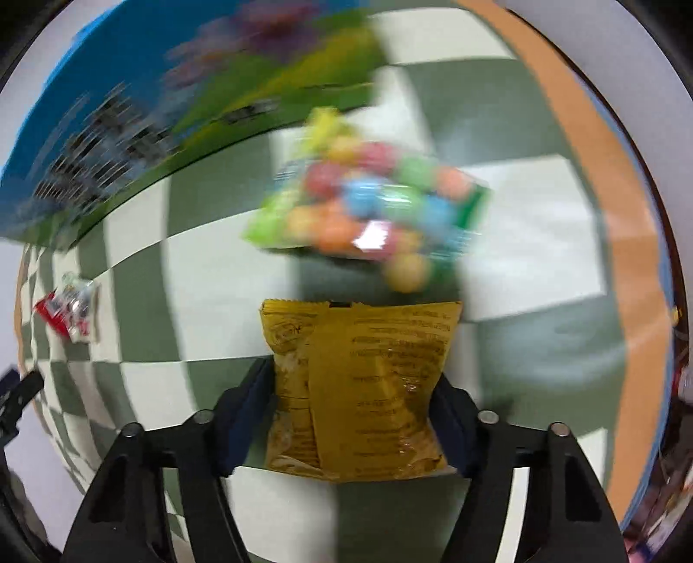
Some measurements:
**Question:** Depth reading at point [260, 124]?
Options: 1.4 inches | 9.4 inches | 5.0 inches | 2.7 inches
**Answer:** 5.0 inches

**Question:** Estimate how far from the lens point [378, 393] is.
Options: 5.2 inches | 3.6 inches
**Answer:** 3.6 inches

**Question:** What's the as-the-crow-flies distance from point [491, 103] to point [415, 359]?
Options: 4.3 inches | 6.4 inches
**Answer:** 6.4 inches

**Question:** Estimate the distance between the camera and point [251, 494].
Options: 5.5 inches | 11.0 inches
**Answer:** 5.5 inches

**Question:** Camera-to-point [491, 103] range?
Options: 45.1 inches | 21.3 inches | 4.7 inches | 10.0 inches
**Answer:** 4.7 inches

**Question:** Give me the depth of point [237, 161].
Options: 2.9 inches | 5.5 inches
**Answer:** 5.5 inches

**Question:** Straight-line distance, point [237, 161] to point [125, 191]?
Options: 4.4 inches | 7.7 inches
**Answer:** 4.4 inches

**Question:** Estimate the extra distance from the camera to point [125, 191] compared with point [415, 359].
Options: 0.6 inches | 2.2 inches | 1.2 inches | 4.2 inches
**Answer:** 2.2 inches

